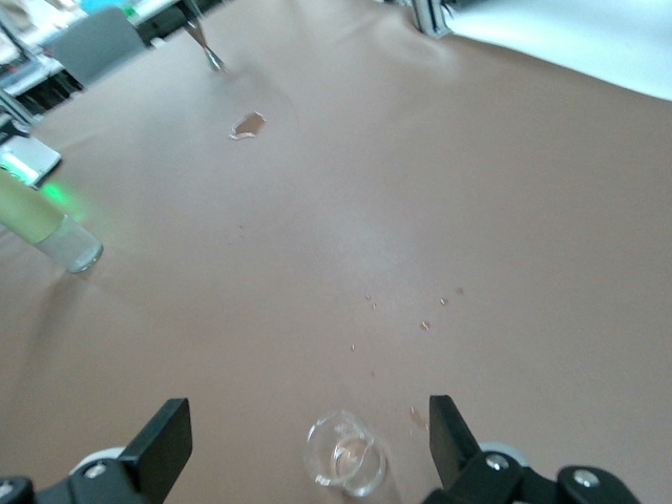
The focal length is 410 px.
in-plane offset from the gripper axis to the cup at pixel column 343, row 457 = 1.7 centimetres to the right, then 13.5 centimetres down
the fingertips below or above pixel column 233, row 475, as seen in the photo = above
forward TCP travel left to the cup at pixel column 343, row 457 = 16.7 centimetres
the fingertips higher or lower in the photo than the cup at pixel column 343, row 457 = higher
